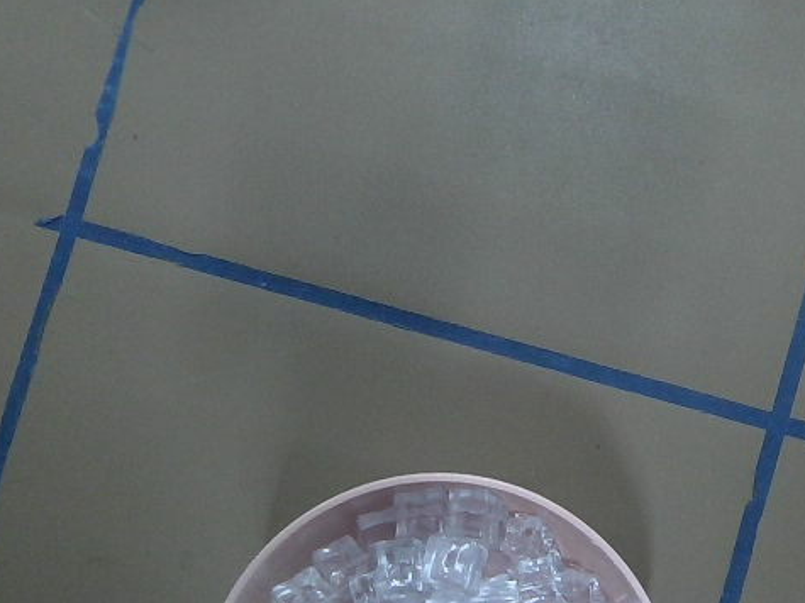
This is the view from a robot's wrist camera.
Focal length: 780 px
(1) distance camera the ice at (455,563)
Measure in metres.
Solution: 0.361m.
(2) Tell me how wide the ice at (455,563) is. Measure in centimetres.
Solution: 2.7cm.
